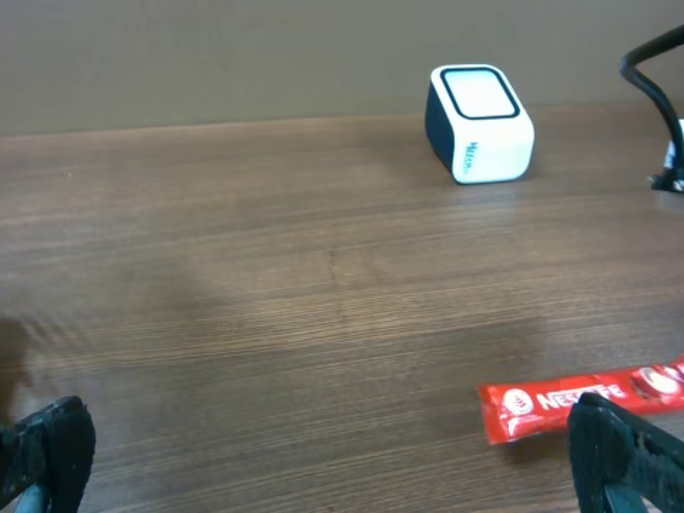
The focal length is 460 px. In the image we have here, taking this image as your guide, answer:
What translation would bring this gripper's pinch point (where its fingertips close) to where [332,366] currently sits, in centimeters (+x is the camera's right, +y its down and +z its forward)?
(-0.4, 4.0, 21.4)

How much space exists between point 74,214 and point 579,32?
25.66 inches

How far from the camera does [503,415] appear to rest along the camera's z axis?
0.254 meters

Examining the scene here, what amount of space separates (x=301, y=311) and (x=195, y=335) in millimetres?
78

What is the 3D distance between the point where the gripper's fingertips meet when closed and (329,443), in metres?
0.188

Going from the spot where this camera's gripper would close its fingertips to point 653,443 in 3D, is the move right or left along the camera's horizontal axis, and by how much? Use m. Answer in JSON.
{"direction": "right", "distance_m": 0.052}

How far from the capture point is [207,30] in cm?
52.5

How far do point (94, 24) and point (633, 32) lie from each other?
0.682 m

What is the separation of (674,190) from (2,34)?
634 mm

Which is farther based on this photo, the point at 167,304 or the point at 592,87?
the point at 592,87

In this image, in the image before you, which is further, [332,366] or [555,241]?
[555,241]

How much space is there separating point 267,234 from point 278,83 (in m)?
0.257

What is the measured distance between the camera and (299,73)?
1.895 feet

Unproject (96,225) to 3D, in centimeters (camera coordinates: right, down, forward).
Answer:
(-22.7, -2.8, 42.0)

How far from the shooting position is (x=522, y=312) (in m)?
0.354

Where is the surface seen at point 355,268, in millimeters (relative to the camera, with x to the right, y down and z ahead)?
(11, 10, 387)

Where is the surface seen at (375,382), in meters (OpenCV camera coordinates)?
(0.022, 0.082, 0.302)

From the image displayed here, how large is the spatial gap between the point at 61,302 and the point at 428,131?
1.346 feet

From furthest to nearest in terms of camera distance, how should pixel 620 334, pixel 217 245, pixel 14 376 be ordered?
pixel 217 245 → pixel 620 334 → pixel 14 376

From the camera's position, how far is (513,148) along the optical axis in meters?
0.477

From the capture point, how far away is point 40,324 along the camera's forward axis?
0.328 m

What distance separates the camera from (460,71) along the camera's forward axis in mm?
512

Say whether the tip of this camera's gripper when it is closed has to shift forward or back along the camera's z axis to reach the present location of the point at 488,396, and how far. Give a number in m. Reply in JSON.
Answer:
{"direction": "forward", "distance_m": 0.171}

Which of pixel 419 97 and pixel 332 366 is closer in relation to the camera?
pixel 332 366

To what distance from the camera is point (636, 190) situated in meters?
0.499

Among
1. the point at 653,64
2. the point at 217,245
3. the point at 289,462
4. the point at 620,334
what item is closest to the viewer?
the point at 289,462

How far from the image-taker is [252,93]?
0.582 meters
